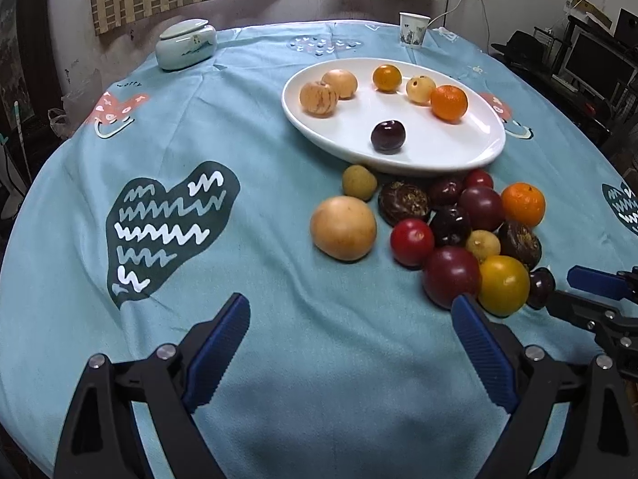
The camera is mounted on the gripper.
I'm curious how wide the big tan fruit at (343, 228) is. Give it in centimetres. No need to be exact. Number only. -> 4
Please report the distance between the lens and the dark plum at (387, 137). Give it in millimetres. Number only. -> 242
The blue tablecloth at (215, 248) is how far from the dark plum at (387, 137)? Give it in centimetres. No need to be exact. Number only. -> 17
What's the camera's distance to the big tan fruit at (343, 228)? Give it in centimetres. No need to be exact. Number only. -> 17
